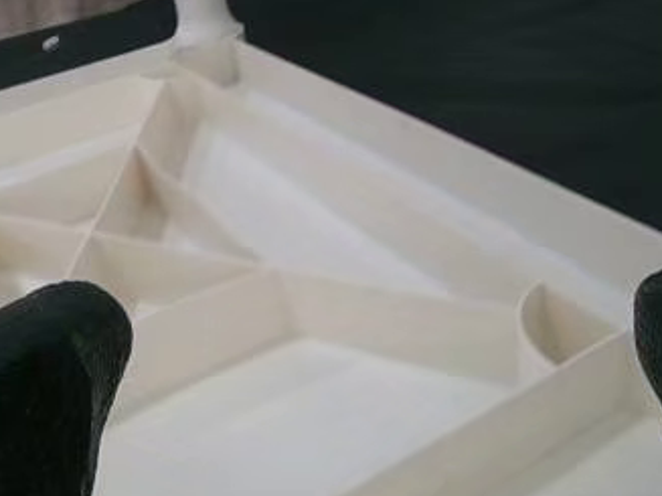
From the viewpoint of this photo, pixel (470, 270) is 13.3 inches away.
In this image, the depth of pixel (229, 416) is roughly 11.0 inches.
Measured from the camera, pixel (31, 492) is 2.9 inches away.
Pixel (13, 490) is at a depth of 2.8 inches.
Between pixel (531, 355) and pixel (17, 454), the one lying at greater depth is pixel (531, 355).
From the lens, pixel (288, 409) is about 11.0 inches away.
The distance of pixel (17, 454) from pixel (229, 416) is about 8.3 inches.
